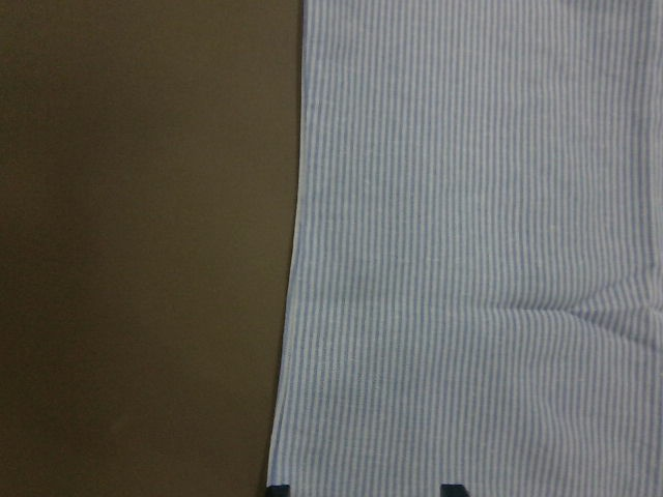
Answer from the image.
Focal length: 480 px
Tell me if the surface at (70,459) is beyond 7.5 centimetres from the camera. yes
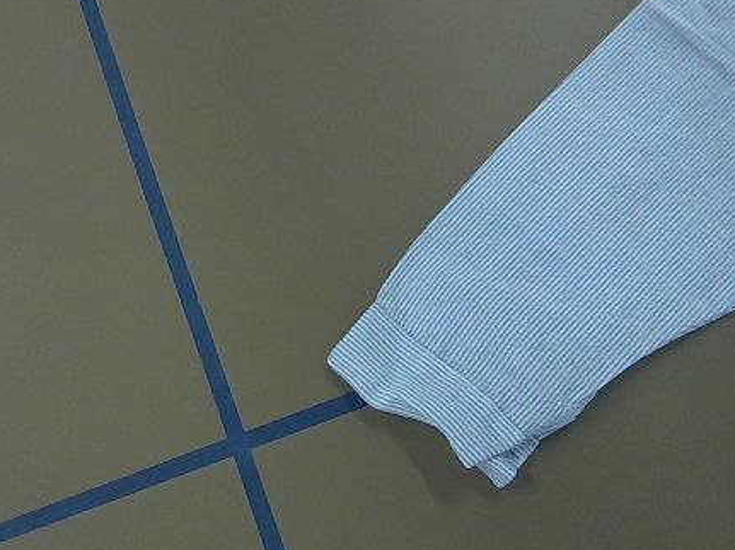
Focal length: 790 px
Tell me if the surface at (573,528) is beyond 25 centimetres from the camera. yes
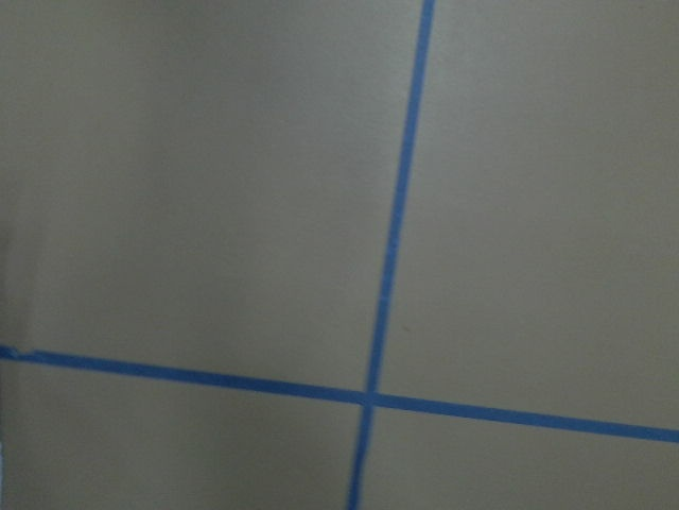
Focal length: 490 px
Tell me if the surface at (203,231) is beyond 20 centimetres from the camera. yes
